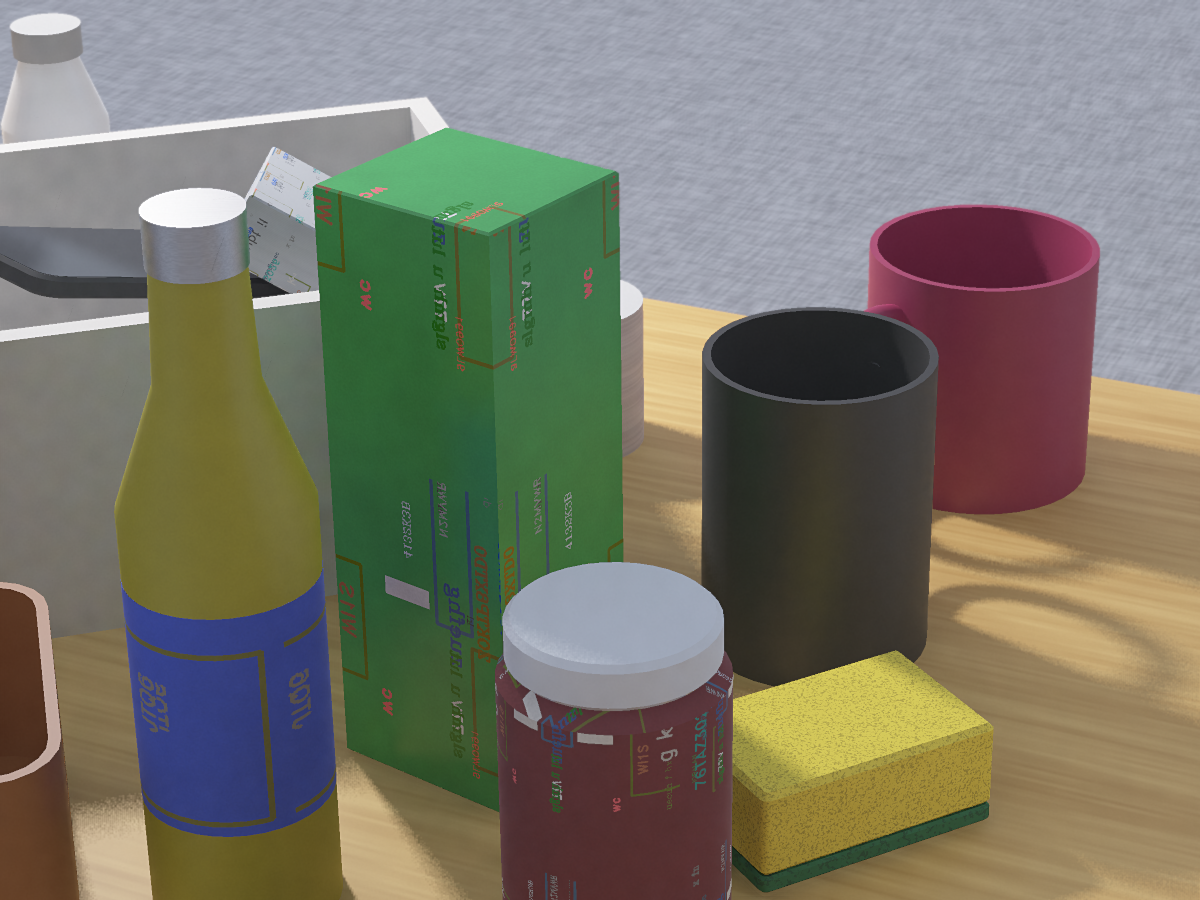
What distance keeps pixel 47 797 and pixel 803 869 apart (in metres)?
0.236

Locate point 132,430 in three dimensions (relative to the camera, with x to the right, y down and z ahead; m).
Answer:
(-0.167, -0.007, 1.030)

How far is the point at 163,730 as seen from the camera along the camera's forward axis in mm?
857

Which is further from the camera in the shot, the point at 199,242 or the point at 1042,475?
the point at 1042,475

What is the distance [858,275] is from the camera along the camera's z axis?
3.159 meters

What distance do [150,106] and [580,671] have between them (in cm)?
298.6

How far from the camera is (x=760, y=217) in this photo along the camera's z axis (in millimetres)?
3316

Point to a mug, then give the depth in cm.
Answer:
[818, 488], 98.0 cm

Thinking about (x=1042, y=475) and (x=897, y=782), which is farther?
(x=1042, y=475)

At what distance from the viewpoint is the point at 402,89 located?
12.247 feet

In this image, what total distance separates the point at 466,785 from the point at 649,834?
0.147 m

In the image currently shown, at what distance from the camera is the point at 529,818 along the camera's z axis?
0.827 meters

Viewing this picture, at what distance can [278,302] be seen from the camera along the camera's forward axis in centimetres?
102.9

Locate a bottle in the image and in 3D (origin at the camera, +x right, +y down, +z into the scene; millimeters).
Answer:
(223,587), at (-108, 40, 830)

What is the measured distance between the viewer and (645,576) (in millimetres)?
843

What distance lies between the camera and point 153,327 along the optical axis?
32.17 inches

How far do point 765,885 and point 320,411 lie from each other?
10.20 inches

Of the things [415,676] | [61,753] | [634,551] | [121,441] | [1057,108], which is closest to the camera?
[61,753]

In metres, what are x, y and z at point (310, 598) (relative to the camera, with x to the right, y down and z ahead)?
(-0.085, 0.044, 0.851)
